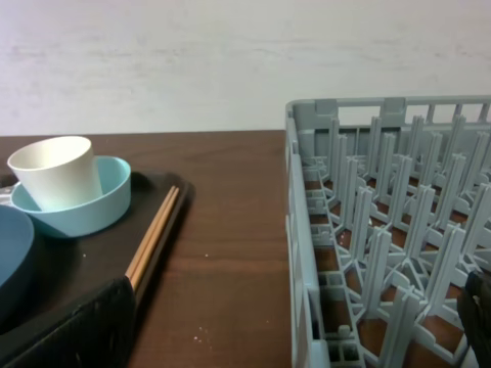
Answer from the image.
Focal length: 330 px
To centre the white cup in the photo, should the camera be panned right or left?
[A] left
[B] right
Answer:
[A] left
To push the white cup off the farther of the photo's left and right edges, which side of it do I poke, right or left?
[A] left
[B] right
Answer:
[A] left
